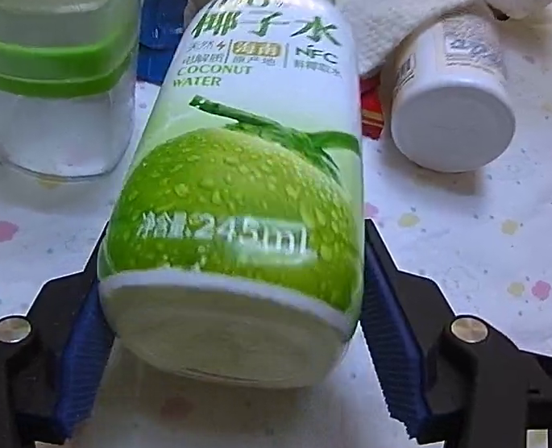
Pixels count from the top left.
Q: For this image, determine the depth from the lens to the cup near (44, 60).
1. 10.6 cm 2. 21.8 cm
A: 1
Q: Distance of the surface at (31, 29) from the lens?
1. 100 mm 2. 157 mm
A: 1
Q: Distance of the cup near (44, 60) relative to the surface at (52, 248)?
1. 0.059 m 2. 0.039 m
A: 1
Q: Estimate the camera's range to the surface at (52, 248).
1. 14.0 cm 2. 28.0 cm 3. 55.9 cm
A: 1
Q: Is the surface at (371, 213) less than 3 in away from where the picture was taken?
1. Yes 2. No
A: 2
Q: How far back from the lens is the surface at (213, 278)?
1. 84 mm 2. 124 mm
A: 1
